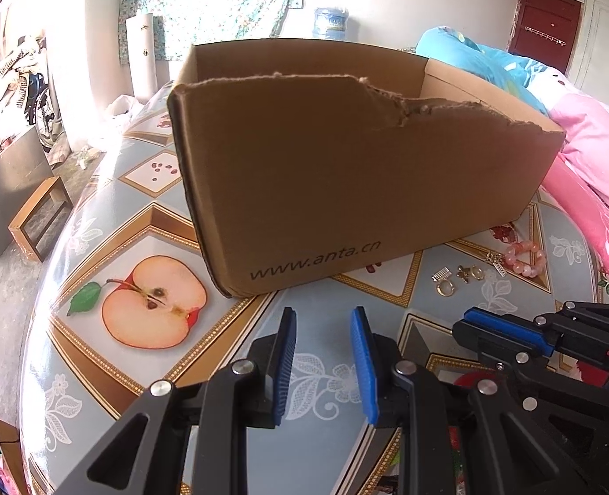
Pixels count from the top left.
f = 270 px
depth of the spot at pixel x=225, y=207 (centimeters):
9.7
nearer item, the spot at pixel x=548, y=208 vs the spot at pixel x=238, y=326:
spot at pixel x=238, y=326
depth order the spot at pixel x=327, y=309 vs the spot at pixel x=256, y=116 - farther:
spot at pixel x=327, y=309
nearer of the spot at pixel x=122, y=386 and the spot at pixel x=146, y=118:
spot at pixel x=122, y=386
